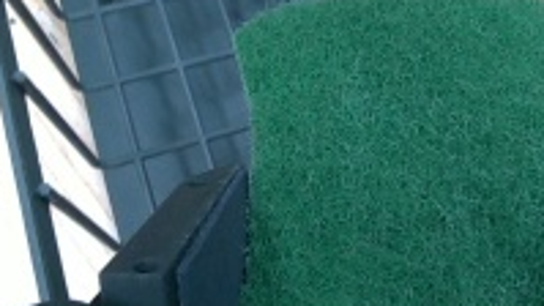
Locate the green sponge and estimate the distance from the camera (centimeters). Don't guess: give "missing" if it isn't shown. 436,258, 8 centimetres
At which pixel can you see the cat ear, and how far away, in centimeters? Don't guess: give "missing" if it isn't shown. missing
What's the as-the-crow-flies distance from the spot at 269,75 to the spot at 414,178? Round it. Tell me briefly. Looks like 3 centimetres.
